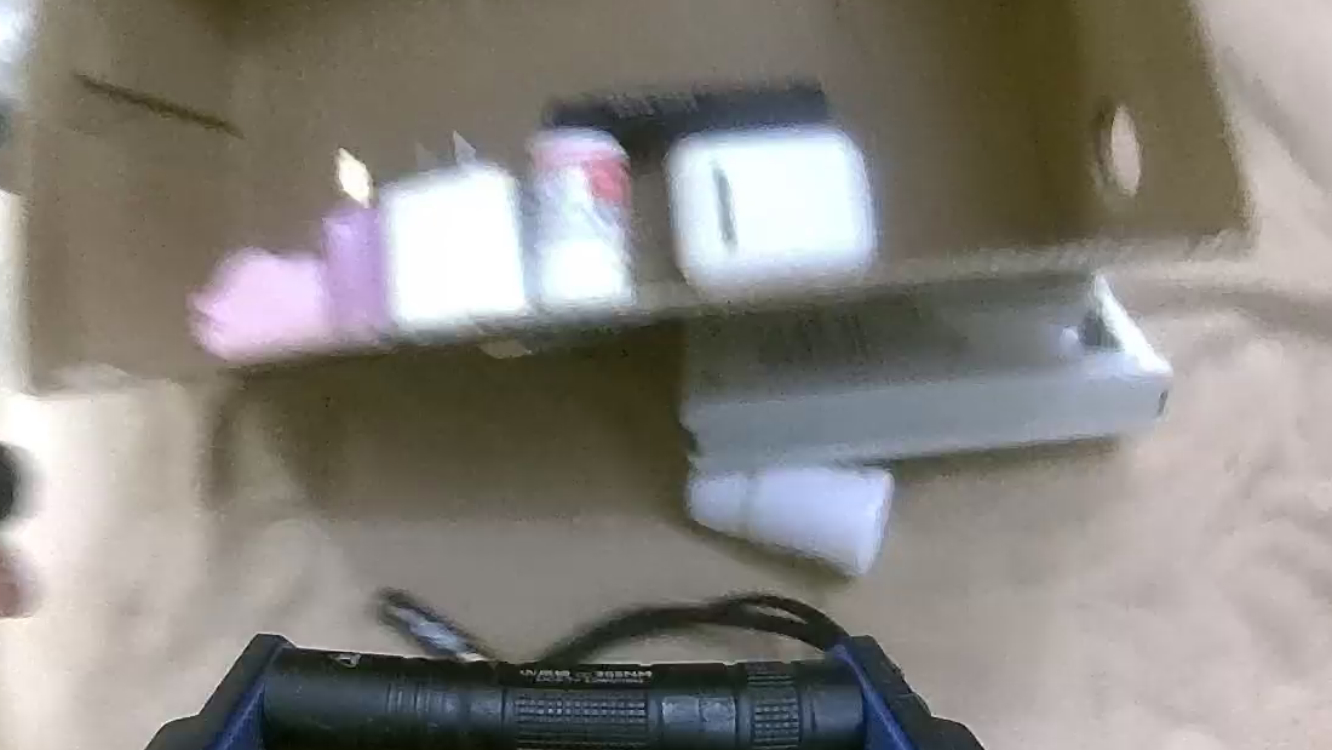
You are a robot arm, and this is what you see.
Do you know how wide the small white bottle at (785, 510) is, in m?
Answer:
That'd be about 0.022 m.
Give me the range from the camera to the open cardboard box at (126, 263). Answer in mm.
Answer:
It's roughly 218 mm from the lens.
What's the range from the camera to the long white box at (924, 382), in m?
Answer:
That's 0.162 m.
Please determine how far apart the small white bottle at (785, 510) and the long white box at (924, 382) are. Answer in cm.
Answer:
Straight line: 4.7 cm.
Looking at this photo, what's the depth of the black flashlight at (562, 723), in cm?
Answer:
Somewhere near 9.7 cm.
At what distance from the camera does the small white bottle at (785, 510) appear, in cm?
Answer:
Depth: 17.8 cm.
